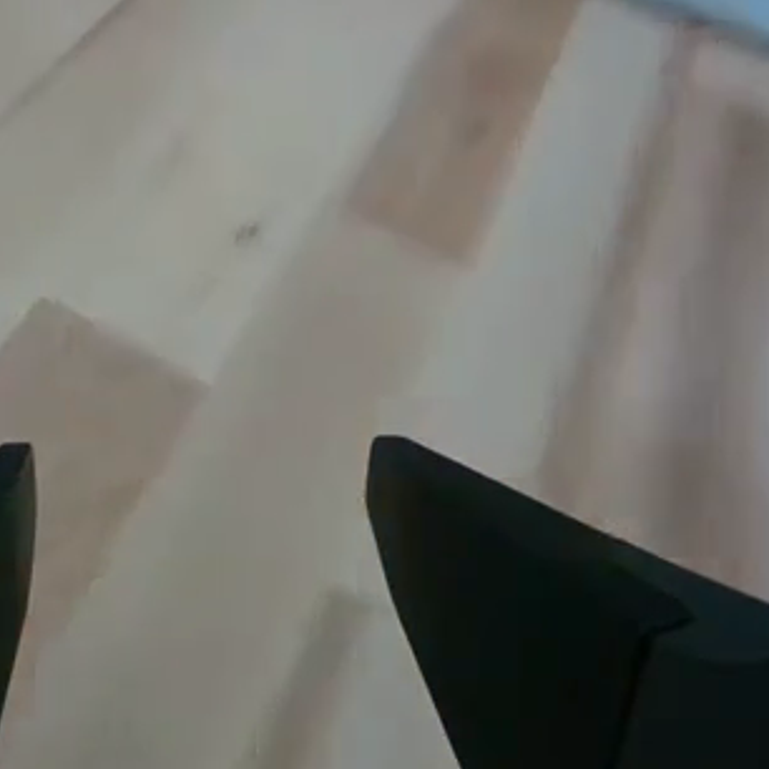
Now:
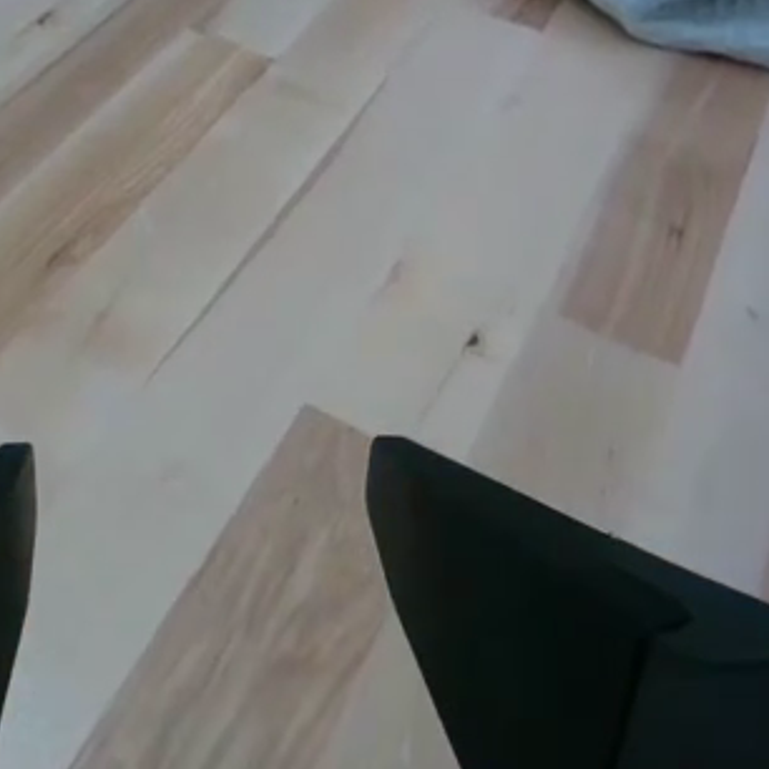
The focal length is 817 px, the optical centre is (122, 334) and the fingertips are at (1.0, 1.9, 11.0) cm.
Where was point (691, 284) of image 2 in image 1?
[484, 185]
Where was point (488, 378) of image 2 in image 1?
[260, 273]
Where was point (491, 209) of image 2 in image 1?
[283, 91]
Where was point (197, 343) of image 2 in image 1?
out of view
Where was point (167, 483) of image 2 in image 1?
out of view
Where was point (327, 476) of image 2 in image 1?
[59, 374]
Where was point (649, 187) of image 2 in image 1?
[450, 82]
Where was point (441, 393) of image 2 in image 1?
[208, 289]
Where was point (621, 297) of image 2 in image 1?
[411, 192]
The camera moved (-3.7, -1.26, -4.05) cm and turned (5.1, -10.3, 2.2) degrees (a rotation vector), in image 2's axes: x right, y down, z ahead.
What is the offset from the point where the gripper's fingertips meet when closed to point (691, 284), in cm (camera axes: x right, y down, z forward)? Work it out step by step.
Same point in image 1: (484, 185)
Lens distortion: small
With the camera's turn undone = (484, 185) rotated by (-5.1, 10.3, -2.2) degrees = (665, 230)
Parallax in y = 230 - 284 = -54 px
Pixels from centre = 230 - 334 = -104 px
Depth = (focal length × move down - pixels from centre × move ahead) / parallax = (817 × (-1.26) - (-104) × (-4.05)) / (-54) = (-1029.42 - 421.2) / (-54) = -1450.62 / (-54) = 26.9 cm
Right of the camera ≈ 19.0 cm
Down from the camera ≈ -1.7 cm
Offset = (right, down, depth) - fingertips = (19.0, -1.7, 26.9) - (1.0, 1.9, 11.0) = (18.0, -3.6, 15.9) cm
Between the fingers? no
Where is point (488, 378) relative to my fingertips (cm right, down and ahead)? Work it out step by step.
Same point in image 1: (260, 273)
Lens distortion: small
With the camera's turn undone = (260, 273) rotated by (-5.1, 10.3, -2.2) degrees = (416, 336)
Parallax in x = 416 - 488 = -72 px
Pixels from centre = 416 - 122 = 294 px
Depth = (focal length × move right - pixels from centre × move ahead) / parallax = (817 × (-3.7) - 294 × (-4.05)) / (-72) = (-3022.9 - (-1190.7)) / (-72) = -1832.2 / (-72) = 25.4 cm
Right of the camera = (x - centre x) × depth / focal length = (488 - 122) × 25.4 / 817 = 11.4 cm
Down from the camera = (y - centre y) × depth / focal length = (378 - 334) × 25.4 / 817 = 1.4 cm
Offset = (right, down, depth) - fingertips = (11.4, 1.4, 25.4) - (1.0, 1.9, 11.0) = (10.4, -0.5, 14.4) cm
Between the fingers? no
